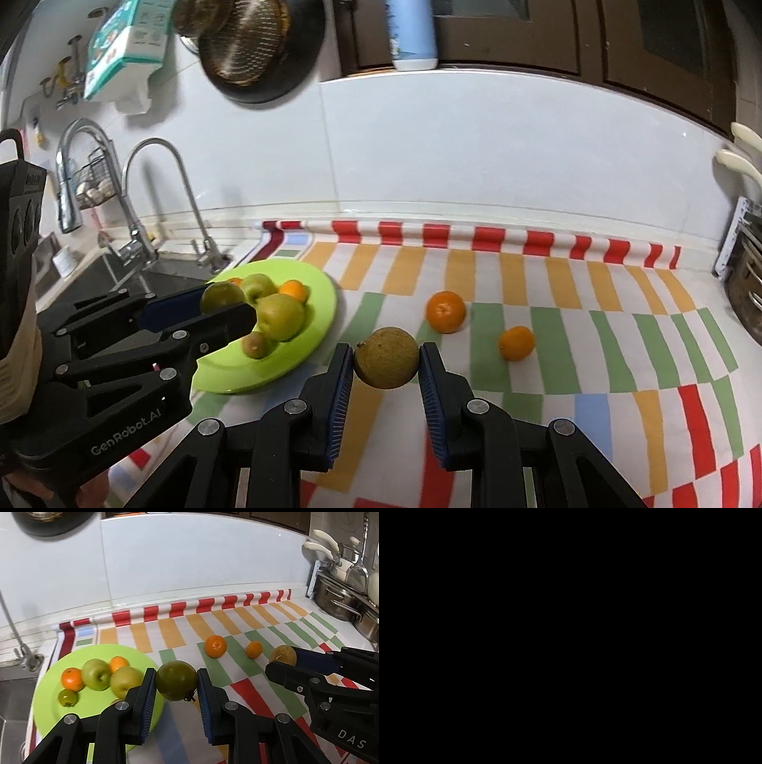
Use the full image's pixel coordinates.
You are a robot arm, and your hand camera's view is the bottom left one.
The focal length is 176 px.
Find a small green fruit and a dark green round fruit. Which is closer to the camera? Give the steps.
Small green fruit: at (67, 697), depth: about 20.8 cm
Dark green round fruit: at (177, 684), depth: about 10.7 cm
Compare the depths: 10.7 < 20.8
Closer to the camera: dark green round fruit
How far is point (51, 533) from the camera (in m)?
0.243
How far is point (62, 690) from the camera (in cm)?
21.6
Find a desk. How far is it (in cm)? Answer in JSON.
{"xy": [235, 683], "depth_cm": 27.0}
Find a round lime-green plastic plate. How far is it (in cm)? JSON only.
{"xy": [87, 708], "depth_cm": 21.9}
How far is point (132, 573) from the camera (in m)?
0.371
